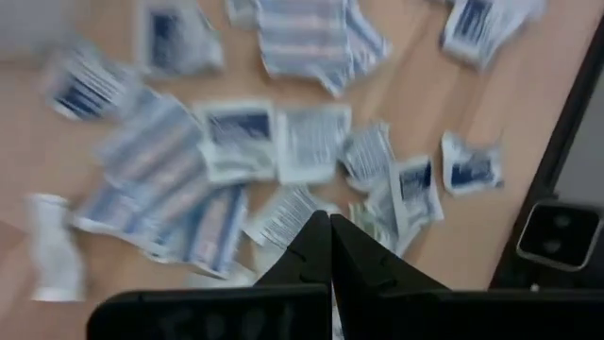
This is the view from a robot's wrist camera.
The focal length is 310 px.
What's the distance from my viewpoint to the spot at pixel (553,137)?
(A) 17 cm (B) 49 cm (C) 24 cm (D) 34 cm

(C)

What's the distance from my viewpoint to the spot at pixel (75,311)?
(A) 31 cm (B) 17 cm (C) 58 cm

(B)

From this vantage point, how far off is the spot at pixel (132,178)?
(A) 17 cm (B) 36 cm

(A)

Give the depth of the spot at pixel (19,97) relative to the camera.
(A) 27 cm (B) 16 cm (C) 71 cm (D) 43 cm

(B)

